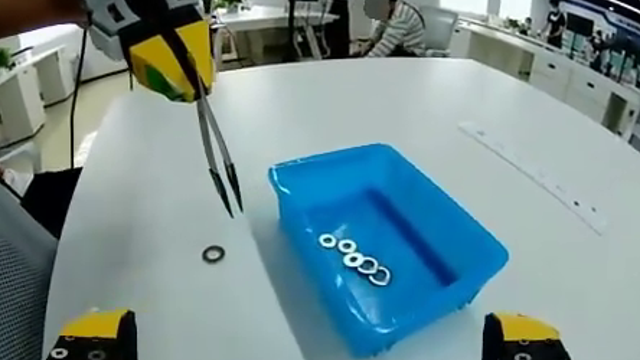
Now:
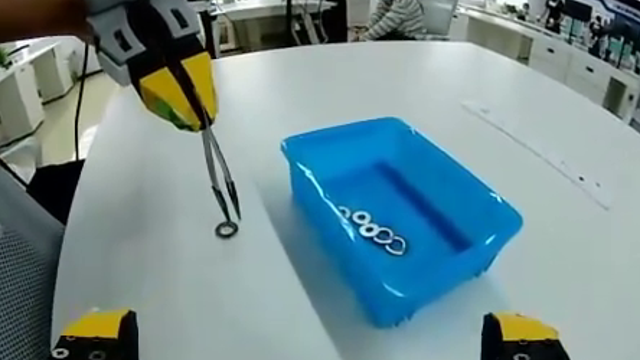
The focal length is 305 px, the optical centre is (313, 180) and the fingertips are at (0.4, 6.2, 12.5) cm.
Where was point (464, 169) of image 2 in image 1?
[453, 201]
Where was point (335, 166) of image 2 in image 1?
[323, 193]
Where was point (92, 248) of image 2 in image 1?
[86, 264]
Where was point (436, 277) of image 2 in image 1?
[418, 310]
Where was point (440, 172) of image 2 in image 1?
[429, 202]
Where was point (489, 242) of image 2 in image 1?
[474, 276]
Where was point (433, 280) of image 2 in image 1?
[415, 312]
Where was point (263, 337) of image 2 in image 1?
out of view
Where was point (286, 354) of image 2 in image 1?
out of view
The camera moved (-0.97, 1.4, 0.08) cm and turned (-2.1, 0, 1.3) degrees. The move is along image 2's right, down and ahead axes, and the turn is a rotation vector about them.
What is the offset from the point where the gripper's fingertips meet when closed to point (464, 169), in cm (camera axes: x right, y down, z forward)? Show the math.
In image 1: (453, 201)
Lens distortion: too large to triangulate
Depth by eye ~ 22.0 cm
Right of the camera ~ 12.0 cm
Down from the camera ~ -0.9 cm
From the fingertips = (right, down, depth) - fingertips = (12.0, -0.9, 22.0) - (0.4, 6.2, 12.5) = (11.6, -7.1, 9.5) cm
Between the fingers? no
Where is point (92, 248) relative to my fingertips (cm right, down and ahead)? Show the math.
In image 1: (86, 264)
Lens distortion: too large to triangulate
Depth by eye ~ 21.5 cm
Right of the camera ~ -19.7 cm
Down from the camera ~ 6.1 cm
From the fingertips = (right, down, depth) - fingertips = (-19.7, 6.1, 21.5) - (0.4, 6.2, 12.5) = (-20.1, -0.1, 9.0) cm
Between the fingers? no
